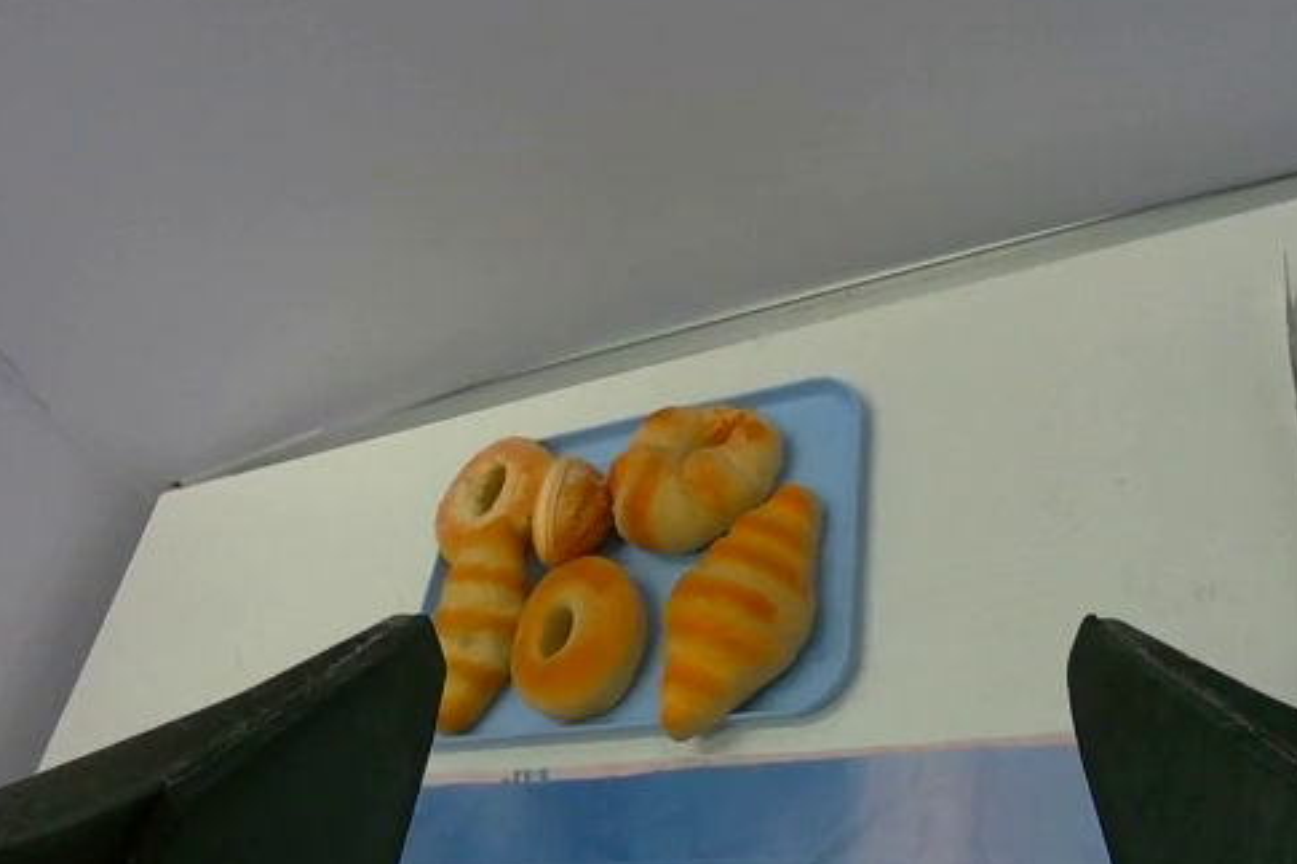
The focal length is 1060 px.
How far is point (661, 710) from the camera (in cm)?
54.5
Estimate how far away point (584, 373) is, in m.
0.78
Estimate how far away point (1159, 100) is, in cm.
57.7
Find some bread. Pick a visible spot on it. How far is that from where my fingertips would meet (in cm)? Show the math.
Where the fingertips would meet: at (747, 638), depth ≈ 14.9 cm
Bread: at (742, 613), depth ≈ 53.3 cm
Forward = object depth - fingertip depth = 53.3 - 14.9 = 38.4 cm
Right of the fingertips ≈ -0.3 cm
Down from the fingertips ≈ 4.1 cm
Total distance = √(forward² + right² + down²) = √(38.4² + (-0.3)² + 4.1²) = 38.6 cm
